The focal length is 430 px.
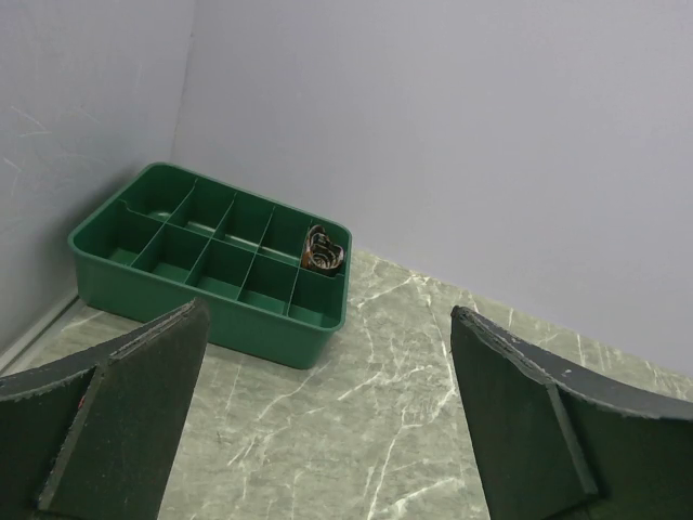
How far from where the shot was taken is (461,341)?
0.446ft

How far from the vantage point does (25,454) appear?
0.218 feet

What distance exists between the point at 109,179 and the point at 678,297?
37.88 inches

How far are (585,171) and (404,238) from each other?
0.310 meters

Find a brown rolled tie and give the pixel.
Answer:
[322, 250]

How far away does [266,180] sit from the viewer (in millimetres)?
736

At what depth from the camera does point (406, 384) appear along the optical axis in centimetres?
56.4

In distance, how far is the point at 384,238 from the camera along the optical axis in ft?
2.535

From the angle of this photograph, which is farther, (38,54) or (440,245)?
(440,245)

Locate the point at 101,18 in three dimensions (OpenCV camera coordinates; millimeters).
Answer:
(-241, -241, 414)

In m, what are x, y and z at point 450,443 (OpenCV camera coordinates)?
(0.129, 0.220, 0.513)

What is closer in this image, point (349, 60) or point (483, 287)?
point (349, 60)

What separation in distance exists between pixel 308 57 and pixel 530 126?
351 mm

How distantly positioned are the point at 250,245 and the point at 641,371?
30.43 inches

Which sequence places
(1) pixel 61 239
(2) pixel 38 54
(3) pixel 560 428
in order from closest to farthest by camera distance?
(3) pixel 560 428, (2) pixel 38 54, (1) pixel 61 239

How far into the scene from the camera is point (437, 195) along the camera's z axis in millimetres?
718

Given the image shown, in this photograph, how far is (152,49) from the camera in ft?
1.740

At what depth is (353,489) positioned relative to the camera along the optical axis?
424 mm
